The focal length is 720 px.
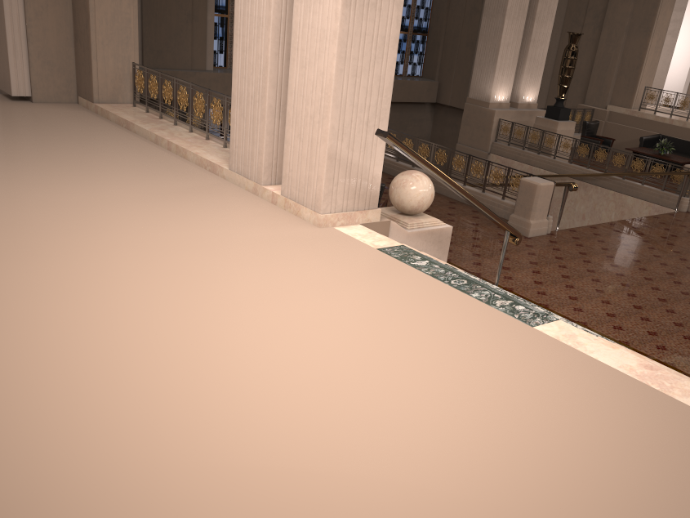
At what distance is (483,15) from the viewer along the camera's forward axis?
17174mm

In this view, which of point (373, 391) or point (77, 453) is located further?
point (373, 391)

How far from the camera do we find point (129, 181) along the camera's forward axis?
7683mm

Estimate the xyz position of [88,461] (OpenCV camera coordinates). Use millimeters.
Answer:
(-1152, 904, 3175)

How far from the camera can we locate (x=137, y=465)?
10.4 feet

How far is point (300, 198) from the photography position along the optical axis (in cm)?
710

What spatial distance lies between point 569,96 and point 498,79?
4915 mm

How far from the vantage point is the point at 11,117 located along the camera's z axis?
10073 millimetres

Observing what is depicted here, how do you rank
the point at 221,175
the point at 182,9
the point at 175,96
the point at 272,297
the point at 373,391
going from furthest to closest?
the point at 182,9, the point at 175,96, the point at 221,175, the point at 272,297, the point at 373,391

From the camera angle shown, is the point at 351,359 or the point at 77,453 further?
the point at 351,359

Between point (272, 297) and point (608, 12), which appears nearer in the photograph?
point (272, 297)

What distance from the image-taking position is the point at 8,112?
10.4 meters

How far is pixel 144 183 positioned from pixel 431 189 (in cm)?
302

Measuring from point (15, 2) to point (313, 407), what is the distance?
9.32 meters

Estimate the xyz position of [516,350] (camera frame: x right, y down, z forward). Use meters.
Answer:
(1.15, 0.61, 4.77)

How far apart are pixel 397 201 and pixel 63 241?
3.53 metres

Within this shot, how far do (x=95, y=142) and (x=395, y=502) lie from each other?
7.38 m

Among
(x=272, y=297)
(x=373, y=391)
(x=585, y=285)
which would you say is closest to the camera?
(x=373, y=391)

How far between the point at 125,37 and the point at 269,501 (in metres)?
9.51

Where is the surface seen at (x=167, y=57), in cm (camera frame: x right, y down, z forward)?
(-451, -508, 1928)

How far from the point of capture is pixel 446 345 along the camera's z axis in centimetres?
473

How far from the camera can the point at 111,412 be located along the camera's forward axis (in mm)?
3570

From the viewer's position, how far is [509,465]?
137 inches
